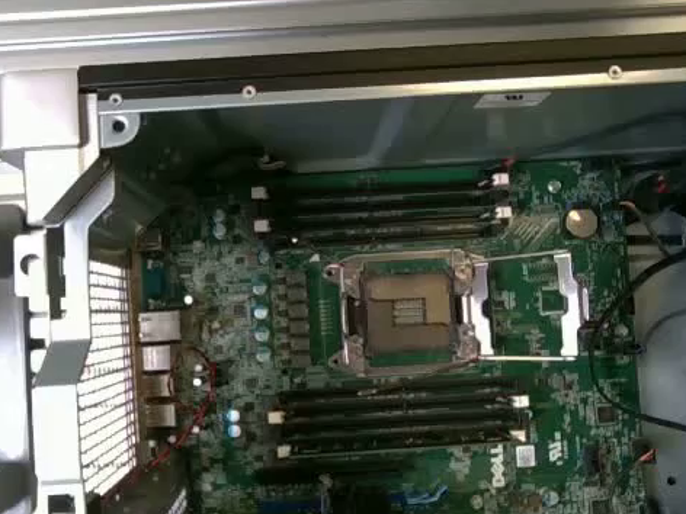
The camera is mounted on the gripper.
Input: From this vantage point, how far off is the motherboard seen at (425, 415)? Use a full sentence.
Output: Along the camera's viewing axis, the motherboard seen at (425, 415) is 353 millimeters out.
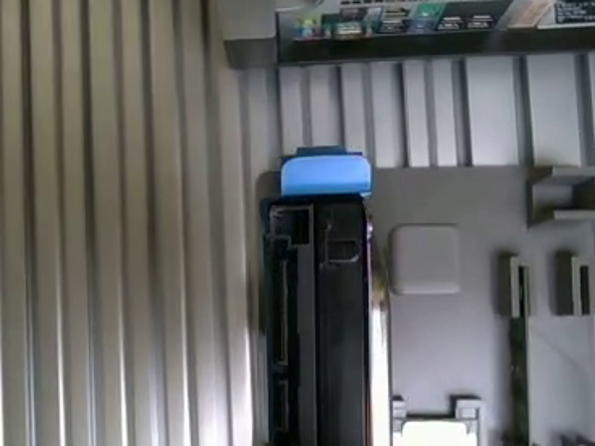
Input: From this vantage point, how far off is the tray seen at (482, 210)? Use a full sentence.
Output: Along the camera's viewing axis, the tray seen at (482, 210) is 399 millimeters out.
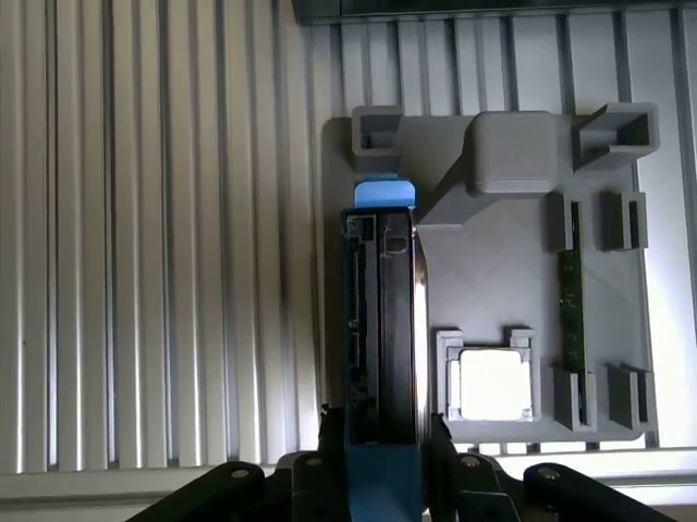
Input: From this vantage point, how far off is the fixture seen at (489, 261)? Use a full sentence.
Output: Along the camera's viewing axis, the fixture seen at (489, 261) is 277 millimeters out.
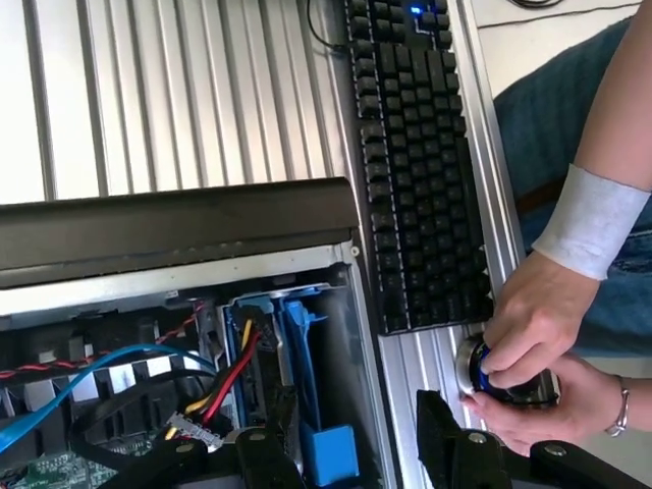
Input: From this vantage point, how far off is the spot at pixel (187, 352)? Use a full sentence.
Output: Along the camera's viewing axis, the spot at pixel (187, 352) is 235 millimeters out.
